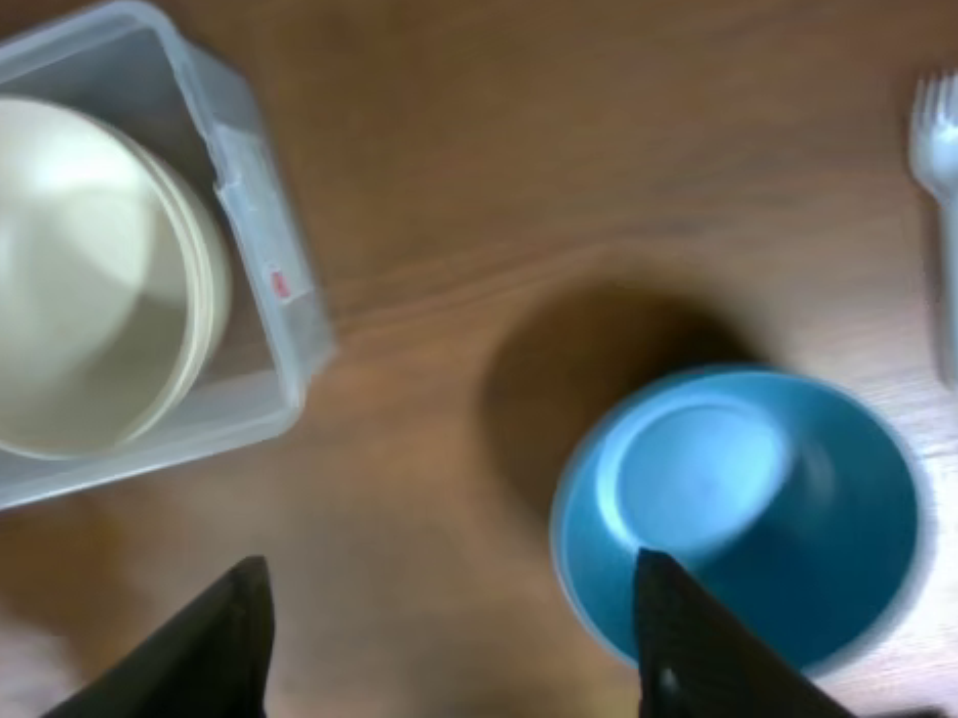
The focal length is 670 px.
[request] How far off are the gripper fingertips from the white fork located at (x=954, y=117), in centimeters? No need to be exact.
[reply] 36
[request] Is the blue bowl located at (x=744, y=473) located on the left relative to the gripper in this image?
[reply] no
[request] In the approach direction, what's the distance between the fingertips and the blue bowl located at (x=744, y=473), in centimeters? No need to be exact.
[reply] 24
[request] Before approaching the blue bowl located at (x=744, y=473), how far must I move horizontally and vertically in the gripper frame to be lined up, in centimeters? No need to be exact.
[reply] right 17 / down 15
